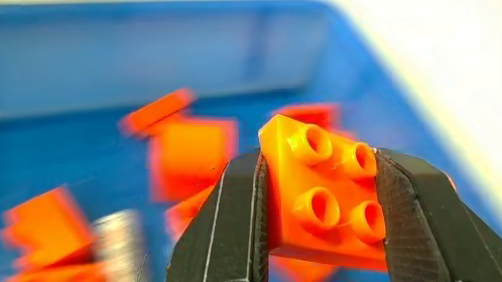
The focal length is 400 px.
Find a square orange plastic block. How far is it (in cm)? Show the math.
Location: (325, 212)
Opposite edges: (317, 126), (329, 263)
Span in pixels = √((329 − 317)² + (263 − 126)²) = 138 px
Actual span ≈ 3.1 cm
Distance from the camera = focal length × actual span ÷ span in pixels = 400 × 3.1 ÷ 138 = 9.0 cm
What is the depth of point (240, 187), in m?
0.076
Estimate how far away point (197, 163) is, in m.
0.181
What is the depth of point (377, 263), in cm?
9.1
